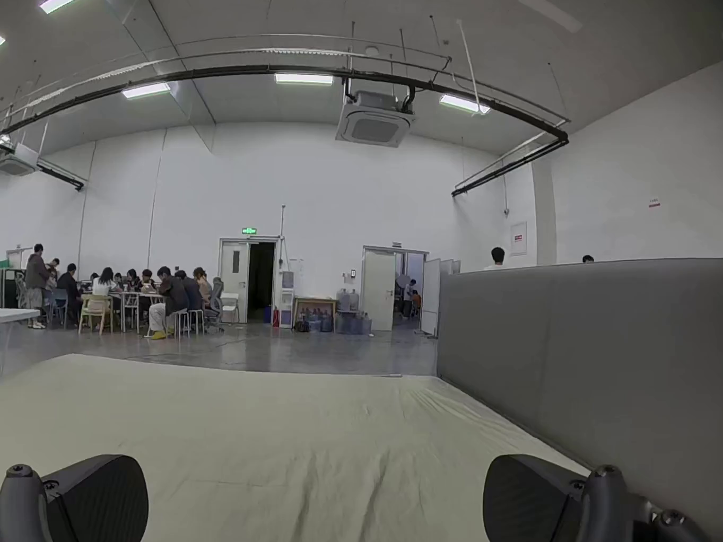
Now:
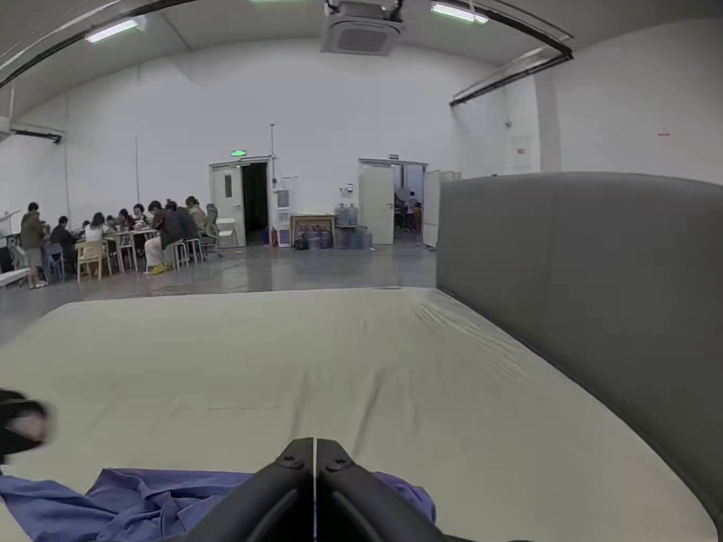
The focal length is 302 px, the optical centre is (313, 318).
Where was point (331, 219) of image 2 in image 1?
[333, 303]
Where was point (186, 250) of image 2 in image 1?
[189, 319]
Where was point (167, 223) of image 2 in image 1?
[173, 290]
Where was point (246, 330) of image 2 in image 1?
[252, 408]
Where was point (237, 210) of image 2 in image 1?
[242, 286]
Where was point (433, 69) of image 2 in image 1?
[437, 159]
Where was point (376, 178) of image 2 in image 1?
[378, 266]
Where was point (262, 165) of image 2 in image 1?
[270, 245]
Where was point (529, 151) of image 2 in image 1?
[525, 237]
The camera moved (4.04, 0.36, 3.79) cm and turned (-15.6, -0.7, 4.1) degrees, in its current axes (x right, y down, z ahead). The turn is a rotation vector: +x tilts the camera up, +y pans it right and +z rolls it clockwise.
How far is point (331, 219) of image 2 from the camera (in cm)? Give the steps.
In image 1: (333, 303)
Lens distortion: small
Without the rotation = (333, 303) rotated by (15.6, 0.7, -4.1) degrees = (334, 216)
Shift in x = 334 − 331 = 3 px, too small to triangulate
Depth by eye ≈ 653.5 cm
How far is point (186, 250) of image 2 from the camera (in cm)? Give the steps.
In image 1: (189, 319)
Lens distortion: too large to triangulate
Depth by eye ≈ 505.3 cm
